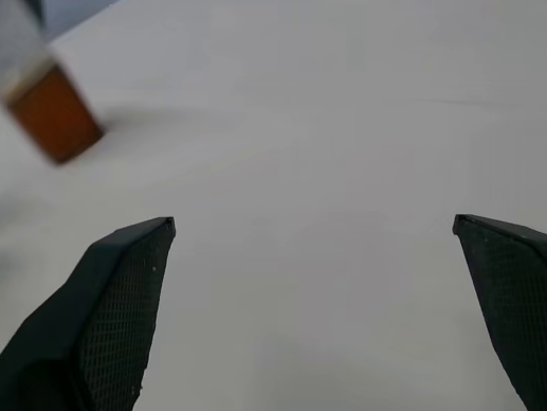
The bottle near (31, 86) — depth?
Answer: Looks like 0.313 metres.
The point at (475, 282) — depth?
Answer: Looks like 0.096 metres.
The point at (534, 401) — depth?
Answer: Looks like 0.073 metres.
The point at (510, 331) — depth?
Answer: Looks like 0.080 metres.
